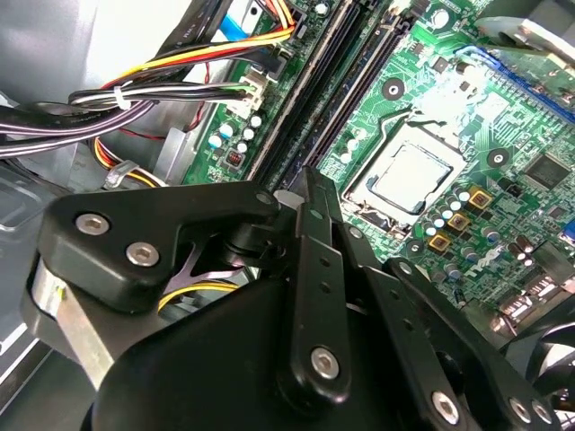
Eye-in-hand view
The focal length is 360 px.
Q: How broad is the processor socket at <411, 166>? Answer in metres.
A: 0.065 m
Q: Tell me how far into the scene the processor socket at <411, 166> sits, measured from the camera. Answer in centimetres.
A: 20.9 cm
